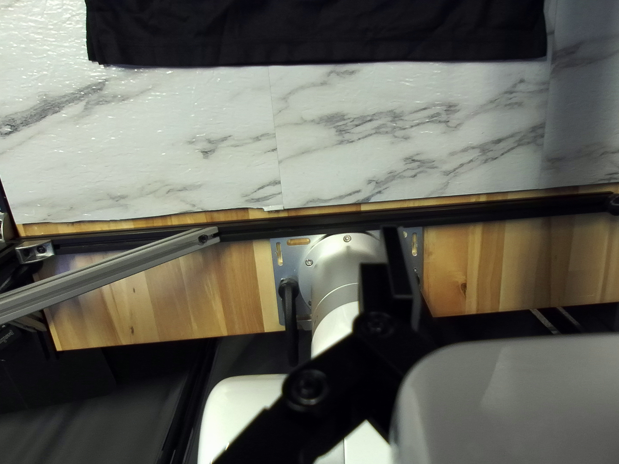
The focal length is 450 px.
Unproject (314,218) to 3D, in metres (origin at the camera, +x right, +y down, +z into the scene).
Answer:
(0.007, -0.016, 0.541)

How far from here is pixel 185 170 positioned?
1.707ft

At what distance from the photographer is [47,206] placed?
533mm

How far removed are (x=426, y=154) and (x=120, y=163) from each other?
1.128 ft

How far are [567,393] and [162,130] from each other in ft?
1.638

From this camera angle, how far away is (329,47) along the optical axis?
1.561 ft

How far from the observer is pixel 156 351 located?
1.063 metres

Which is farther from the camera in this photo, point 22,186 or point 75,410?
point 75,410

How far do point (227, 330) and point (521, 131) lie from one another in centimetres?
43.8

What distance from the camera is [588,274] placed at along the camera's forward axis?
1.879 feet

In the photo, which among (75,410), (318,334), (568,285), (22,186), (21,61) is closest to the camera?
(318,334)

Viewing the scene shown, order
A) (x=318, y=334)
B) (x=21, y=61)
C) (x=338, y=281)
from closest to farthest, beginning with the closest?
(x=318, y=334), (x=338, y=281), (x=21, y=61)

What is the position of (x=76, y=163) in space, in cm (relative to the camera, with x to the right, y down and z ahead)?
(-25.6, -7.6, 51.6)

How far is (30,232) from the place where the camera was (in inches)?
21.44

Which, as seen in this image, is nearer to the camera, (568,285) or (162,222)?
(162,222)

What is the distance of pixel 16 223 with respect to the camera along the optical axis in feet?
1.773

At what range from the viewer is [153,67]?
1.580 ft

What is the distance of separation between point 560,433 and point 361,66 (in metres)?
0.468

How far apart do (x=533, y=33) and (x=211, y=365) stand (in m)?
0.946

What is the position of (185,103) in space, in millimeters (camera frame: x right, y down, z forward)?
(-132, -137, 495)

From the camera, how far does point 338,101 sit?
495mm

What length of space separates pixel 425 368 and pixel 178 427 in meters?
0.957
